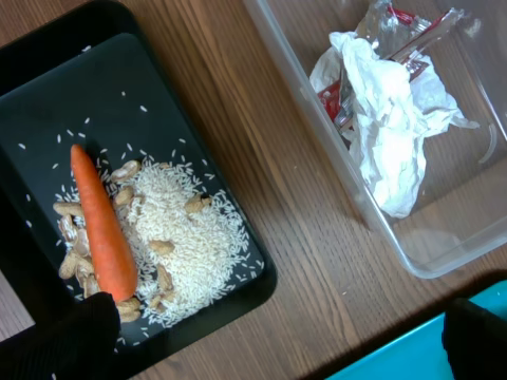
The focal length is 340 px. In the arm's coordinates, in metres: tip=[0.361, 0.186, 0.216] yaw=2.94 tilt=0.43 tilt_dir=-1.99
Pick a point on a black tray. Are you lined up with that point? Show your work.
Black tray: at (47, 83)
Where the gripper would land: (255, 217)
Offset right in the picture ≈ -0.181 m
Offset up in the picture ≈ 0.115 m
Picture right, in the arm's axes = (cos(yaw), sin(yaw)) = (cos(2.94), sin(2.94)) = (-0.980, 0.200)
Picture up, in the arm's axes = (-sin(yaw), cos(yaw)) = (-0.200, -0.980)
Move = offset right · picture right + offset up · picture up = -0.181 · (-0.980, 0.200) + 0.115 · (-0.200, -0.980) = (0.154, -0.149) m
Goal = tip + move = (0.361, 0.186) + (0.154, -0.149) = (0.515, 0.037) m
Distance to move = √(0.154² + (-0.149)²) = 0.214 m
Lined up (within 0.02 m)? 0.214 ≥ 0.02, so no
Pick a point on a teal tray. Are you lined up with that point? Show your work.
Teal tray: at (411, 358)
Where the gripper would land: (255, 217)
Offset right in the picture ≈ 0.151 m
Offset up in the picture ≈ -0.136 m
Picture right, in the arm's axes = (cos(yaw), sin(yaw)) = (cos(2.94), sin(2.94)) = (-0.980, 0.200)
Picture up, in the arm's axes = (-sin(yaw), cos(yaw)) = (-0.200, -0.980)
Move = offset right · picture right + offset up · picture up = 0.151 · (-0.980, 0.200) + (-0.136) · (-0.200, -0.980) = (-0.121, 0.163) m
Goal = tip + move = (0.361, 0.186) + (-0.121, 0.163) = (0.240, 0.349) m
Distance to move = √((-0.121)² + 0.163²) = 0.203 m
Lined up (within 0.02 m)? 0.203 ≥ 0.02, so no
